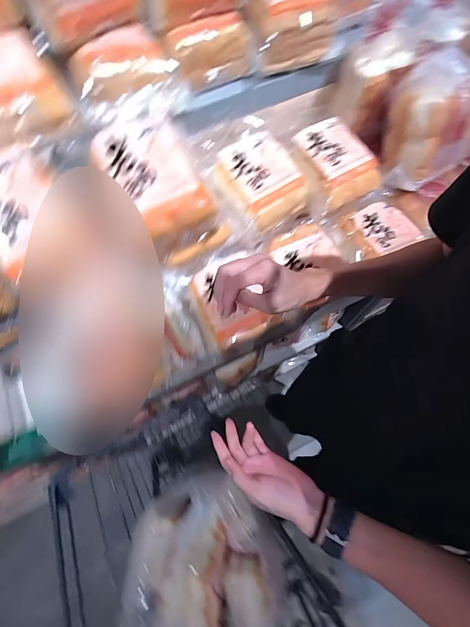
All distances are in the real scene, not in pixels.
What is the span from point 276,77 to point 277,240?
321 millimetres

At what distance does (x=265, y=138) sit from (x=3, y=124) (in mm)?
428

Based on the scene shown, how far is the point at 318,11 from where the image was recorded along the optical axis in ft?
1.726

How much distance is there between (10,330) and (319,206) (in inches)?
24.11

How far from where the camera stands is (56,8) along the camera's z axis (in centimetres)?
40.5

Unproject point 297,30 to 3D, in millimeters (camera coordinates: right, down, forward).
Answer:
(112, -505, 525)

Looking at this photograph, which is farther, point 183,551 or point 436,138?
point 183,551

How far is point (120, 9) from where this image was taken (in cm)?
43.1

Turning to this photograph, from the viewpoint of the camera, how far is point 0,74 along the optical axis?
416 millimetres

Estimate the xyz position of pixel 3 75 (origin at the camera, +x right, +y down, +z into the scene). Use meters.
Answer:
(-0.327, -0.337, 0.417)

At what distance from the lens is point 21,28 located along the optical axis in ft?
1.396

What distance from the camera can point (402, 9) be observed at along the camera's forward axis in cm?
53.9

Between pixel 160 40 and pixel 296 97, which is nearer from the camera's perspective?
pixel 160 40

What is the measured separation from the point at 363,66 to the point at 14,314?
772 millimetres

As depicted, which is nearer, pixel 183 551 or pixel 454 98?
pixel 454 98

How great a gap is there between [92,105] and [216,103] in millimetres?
232

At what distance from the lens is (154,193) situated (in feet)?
1.358

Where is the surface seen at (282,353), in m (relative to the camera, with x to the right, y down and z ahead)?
(0.155, 0.132, 0.969)

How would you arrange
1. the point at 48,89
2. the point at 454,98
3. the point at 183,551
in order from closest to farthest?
the point at 48,89 < the point at 454,98 < the point at 183,551

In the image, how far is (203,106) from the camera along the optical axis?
1.839 ft

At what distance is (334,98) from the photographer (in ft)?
2.170

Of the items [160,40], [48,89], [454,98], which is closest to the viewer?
[48,89]

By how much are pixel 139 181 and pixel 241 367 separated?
51.6 cm
